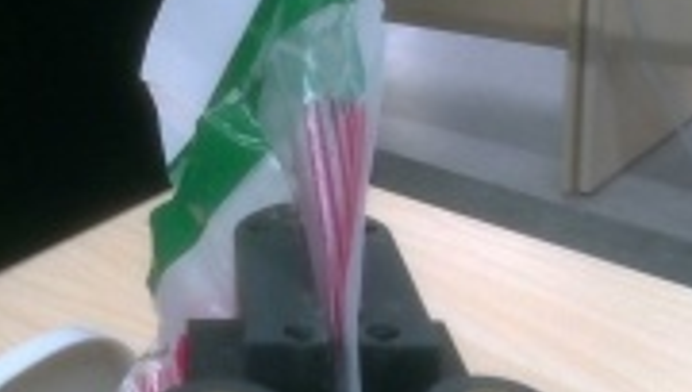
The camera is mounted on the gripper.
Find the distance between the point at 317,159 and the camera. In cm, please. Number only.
9.5
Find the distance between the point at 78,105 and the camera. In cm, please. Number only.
87.7
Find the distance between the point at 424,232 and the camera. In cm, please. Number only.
60.2
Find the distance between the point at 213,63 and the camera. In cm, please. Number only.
12.8
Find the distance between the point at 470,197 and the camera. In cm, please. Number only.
204.4
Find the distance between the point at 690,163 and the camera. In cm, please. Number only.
210.3
